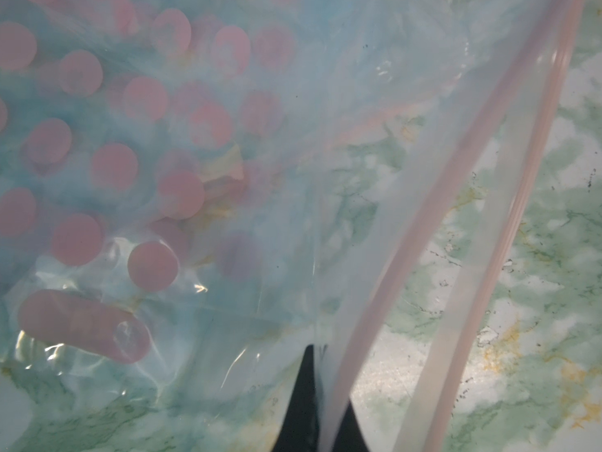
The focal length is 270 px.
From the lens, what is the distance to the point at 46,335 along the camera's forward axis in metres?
0.17

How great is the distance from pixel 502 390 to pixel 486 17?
0.22m

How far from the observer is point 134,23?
0.17 meters

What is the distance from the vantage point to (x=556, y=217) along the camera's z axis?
162 mm

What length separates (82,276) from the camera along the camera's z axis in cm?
16.6

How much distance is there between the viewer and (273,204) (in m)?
0.17

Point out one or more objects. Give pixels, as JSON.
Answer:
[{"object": "clear pink-dotted zip-top bag", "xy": [206, 153]}]

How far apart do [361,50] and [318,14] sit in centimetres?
3.4

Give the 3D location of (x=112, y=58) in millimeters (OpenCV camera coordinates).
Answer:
(-115, -97, 167)

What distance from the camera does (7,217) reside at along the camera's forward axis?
0.17 metres

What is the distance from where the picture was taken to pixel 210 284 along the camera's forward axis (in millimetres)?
165

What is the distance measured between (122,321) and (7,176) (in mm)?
105

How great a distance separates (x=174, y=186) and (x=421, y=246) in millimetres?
153

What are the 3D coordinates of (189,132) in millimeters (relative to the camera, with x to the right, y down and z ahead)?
(-67, -54, 166)

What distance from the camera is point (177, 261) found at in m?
0.17
